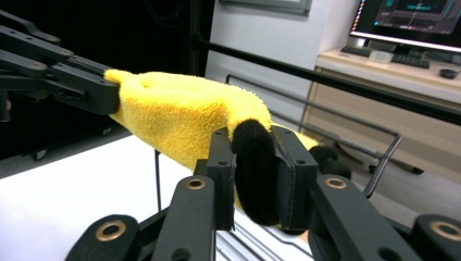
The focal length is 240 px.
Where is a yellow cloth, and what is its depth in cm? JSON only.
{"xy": [176, 106], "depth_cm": 13.1}
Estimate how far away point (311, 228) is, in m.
0.070
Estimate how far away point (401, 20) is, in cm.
130.3
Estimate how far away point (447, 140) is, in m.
1.035
